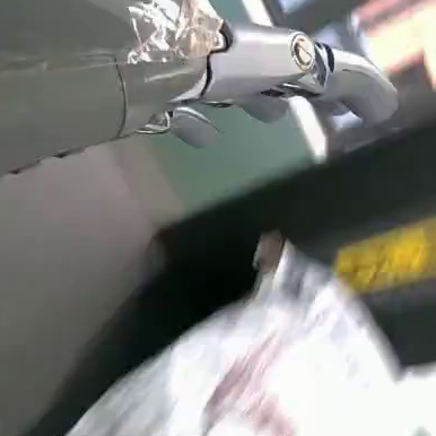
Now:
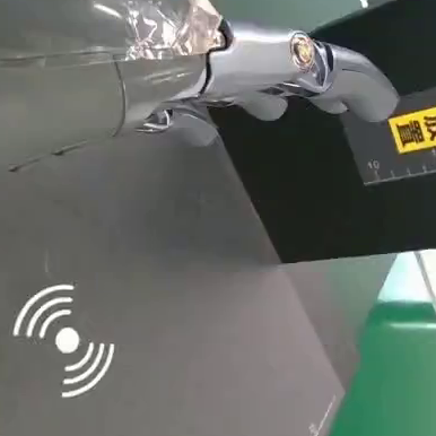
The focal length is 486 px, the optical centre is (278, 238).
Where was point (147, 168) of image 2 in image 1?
[109, 316]
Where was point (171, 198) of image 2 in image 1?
[133, 343]
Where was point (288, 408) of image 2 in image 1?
out of view
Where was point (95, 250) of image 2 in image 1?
[52, 404]
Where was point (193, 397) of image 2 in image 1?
out of view
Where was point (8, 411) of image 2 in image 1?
out of view
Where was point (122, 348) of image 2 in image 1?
out of view
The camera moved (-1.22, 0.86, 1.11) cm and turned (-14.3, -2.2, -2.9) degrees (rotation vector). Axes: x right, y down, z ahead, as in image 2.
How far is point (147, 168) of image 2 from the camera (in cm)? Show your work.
In image 1: (109, 316)
Lens distortion: small
Without the rotation = (109, 316) rotated by (14.3, 2.2, 2.9) degrees = (130, 186)
Parallax in y = 186 - 168 = 18 px
Pixels from centre = 186 - 238 = -52 px
Depth = (focal length * move down - pixels from centre * move ahead) / parallax = (486 * 0.86 - (-52) * 1.11) / 18 = (417.96 - (-57.72)) / 18 = 475.68 / 18 = 26.4 cm
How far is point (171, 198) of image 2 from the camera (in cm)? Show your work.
In image 1: (133, 343)
Lens distortion: small
Without the rotation = (133, 343) rotated by (14.3, 2.2, 2.9) degrees = (154, 213)
Parallax in x = 154 - 171 = -17 px
Pixels from centre = 154 - 278 = -124 px
Depth = (focal length * move right - pixels from centre * move ahead) / parallax = (486 * (-1.22) - (-124) * 1.11) / (-17) = (-592.92 - (-137.64)) / (-17) = -455.28 / (-17) = 26.8 cm
